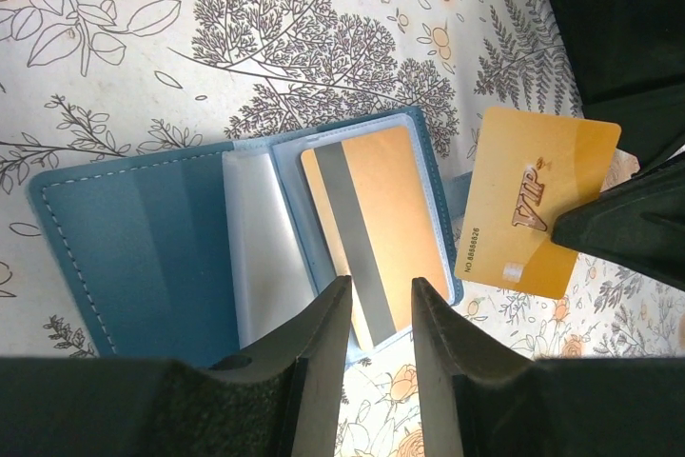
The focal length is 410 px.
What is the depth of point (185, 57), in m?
0.141
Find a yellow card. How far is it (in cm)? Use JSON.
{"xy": [544, 154], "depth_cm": 16.9}
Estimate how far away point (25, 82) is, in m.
0.116
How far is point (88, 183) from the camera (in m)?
0.123
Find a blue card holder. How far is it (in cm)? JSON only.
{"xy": [129, 211], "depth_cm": 12.8}
